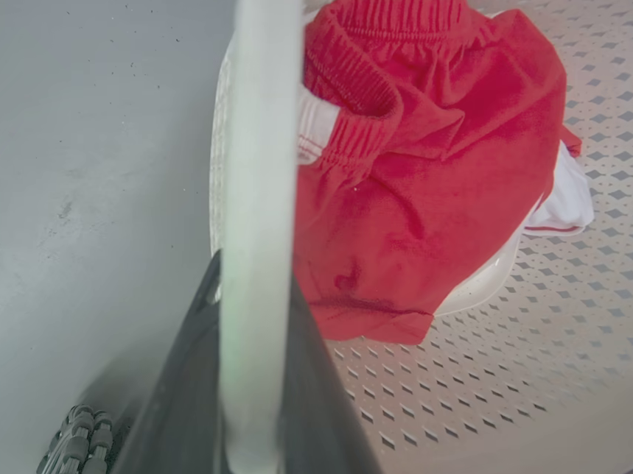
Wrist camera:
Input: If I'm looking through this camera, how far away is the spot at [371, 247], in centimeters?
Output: 23.4 cm, roughly.
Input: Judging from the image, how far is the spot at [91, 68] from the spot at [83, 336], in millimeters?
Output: Somewhere around 307 mm.
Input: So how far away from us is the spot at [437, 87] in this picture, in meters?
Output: 0.208 m or so.
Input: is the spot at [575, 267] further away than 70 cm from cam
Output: No.
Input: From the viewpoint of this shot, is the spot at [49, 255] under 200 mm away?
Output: No.
